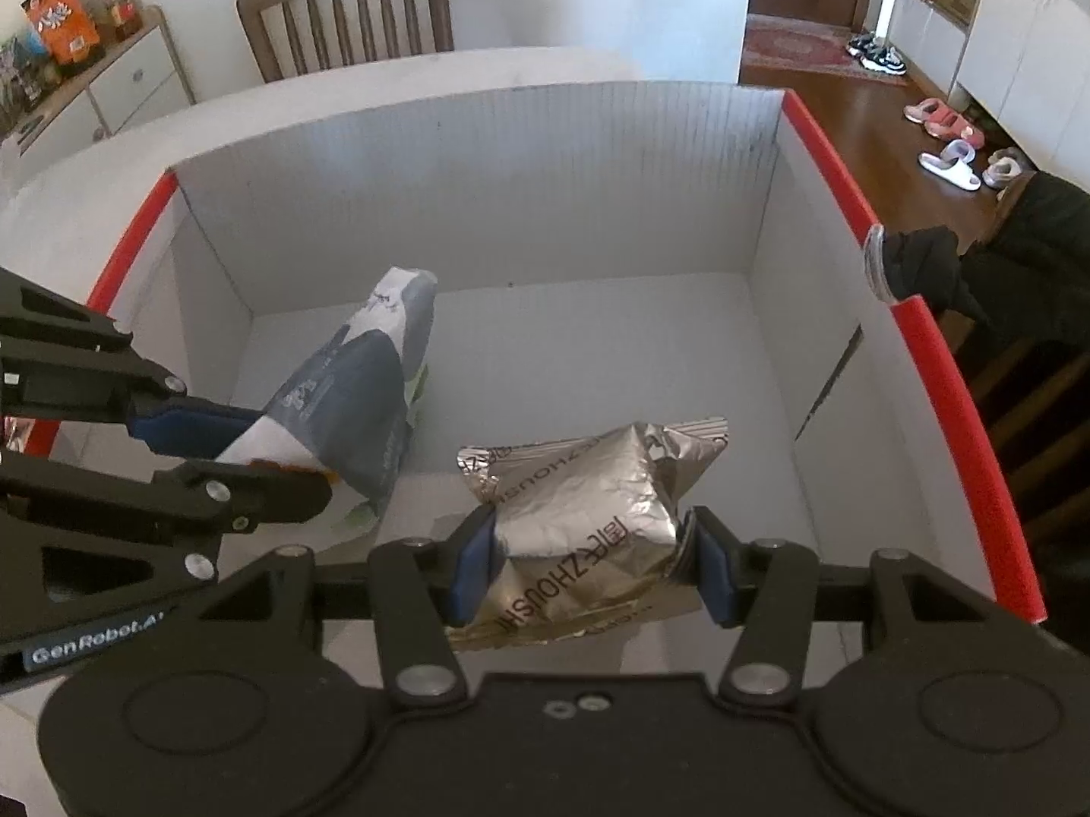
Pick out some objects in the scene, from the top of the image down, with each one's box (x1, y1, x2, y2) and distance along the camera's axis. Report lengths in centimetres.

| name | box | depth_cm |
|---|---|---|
| black sneaker | [859, 45, 906, 76] | 202.2 |
| white cabinet | [122, 75, 190, 132] | 89.3 |
| white cardboard box | [89, 82, 1042, 678] | 27.1 |
| pink slipper | [903, 97, 949, 125] | 179.7 |
| pink slipper | [924, 110, 985, 150] | 170.4 |
| white slipper | [919, 140, 981, 192] | 158.6 |
| white slipper | [982, 156, 1024, 190] | 154.9 |

